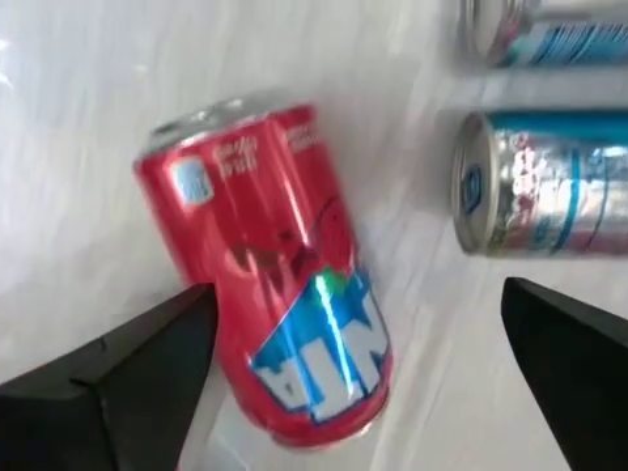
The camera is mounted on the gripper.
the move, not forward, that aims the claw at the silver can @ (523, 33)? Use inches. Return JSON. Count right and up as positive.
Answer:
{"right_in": 2.0, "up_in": 2.7}
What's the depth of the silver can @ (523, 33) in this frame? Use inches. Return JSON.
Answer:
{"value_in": 4.9}
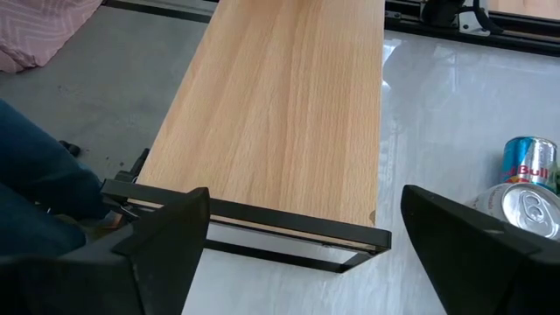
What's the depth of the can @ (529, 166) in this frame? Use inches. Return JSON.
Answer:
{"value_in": 13.6}
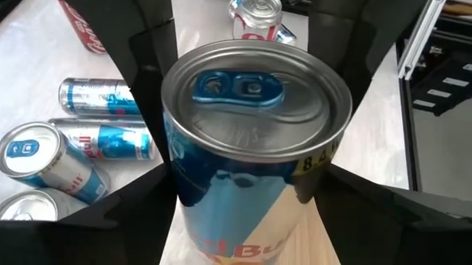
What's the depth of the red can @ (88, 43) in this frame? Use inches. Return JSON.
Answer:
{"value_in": 16.4}
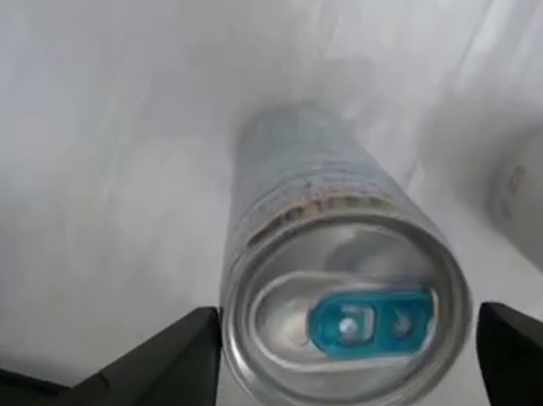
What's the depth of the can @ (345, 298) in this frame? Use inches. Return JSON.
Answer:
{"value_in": 4.0}
